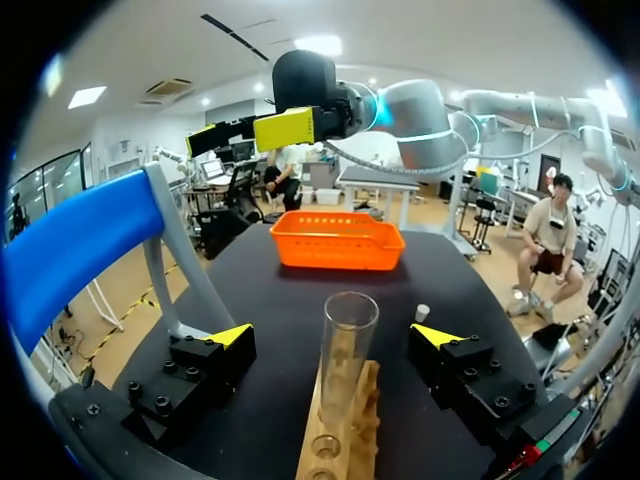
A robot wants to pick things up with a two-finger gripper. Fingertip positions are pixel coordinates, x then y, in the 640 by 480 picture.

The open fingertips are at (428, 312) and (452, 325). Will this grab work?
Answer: No

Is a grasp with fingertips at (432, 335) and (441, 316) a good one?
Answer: No

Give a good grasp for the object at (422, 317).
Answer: [[409, 313], [431, 321]]

